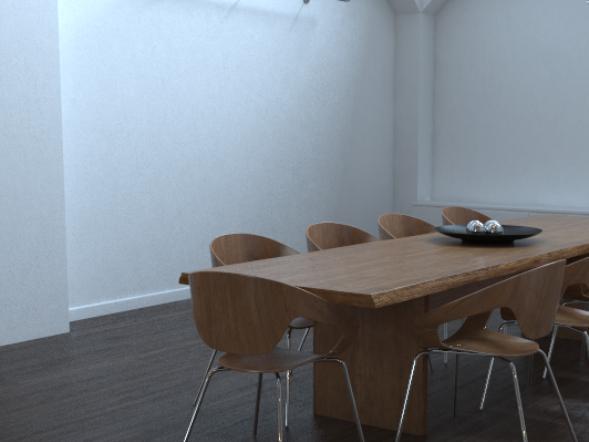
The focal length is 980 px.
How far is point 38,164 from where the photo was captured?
6401mm

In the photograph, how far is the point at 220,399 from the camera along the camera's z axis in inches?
195

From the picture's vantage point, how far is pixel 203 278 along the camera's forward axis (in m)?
3.69

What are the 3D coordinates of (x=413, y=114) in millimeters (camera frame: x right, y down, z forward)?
(1235, -1098, 10203)

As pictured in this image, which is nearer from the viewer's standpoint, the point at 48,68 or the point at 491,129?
the point at 48,68

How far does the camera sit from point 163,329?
6.73 meters

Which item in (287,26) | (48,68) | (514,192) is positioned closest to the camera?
(48,68)

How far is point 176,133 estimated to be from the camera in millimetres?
7803

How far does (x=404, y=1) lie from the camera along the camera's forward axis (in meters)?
10.0

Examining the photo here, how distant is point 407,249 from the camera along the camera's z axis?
498 cm

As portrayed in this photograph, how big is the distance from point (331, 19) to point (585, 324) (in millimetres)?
5436

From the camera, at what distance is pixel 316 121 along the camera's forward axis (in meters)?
9.26

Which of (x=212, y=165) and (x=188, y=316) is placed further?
(x=212, y=165)

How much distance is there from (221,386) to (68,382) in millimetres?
837

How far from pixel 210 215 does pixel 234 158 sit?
0.55 meters

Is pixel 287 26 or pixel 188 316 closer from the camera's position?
pixel 188 316

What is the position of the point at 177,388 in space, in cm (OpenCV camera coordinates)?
(-62, 88, 517)

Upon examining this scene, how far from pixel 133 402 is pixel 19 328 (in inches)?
68.4

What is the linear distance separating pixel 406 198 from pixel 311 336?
4101 millimetres

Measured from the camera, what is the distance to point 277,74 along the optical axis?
8.76 meters

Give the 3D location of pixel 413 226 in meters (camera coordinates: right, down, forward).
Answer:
(0.77, 0.04, 6.32)

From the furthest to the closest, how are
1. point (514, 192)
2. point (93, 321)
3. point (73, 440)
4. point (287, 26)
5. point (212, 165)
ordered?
point (514, 192)
point (287, 26)
point (212, 165)
point (93, 321)
point (73, 440)

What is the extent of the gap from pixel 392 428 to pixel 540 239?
163cm
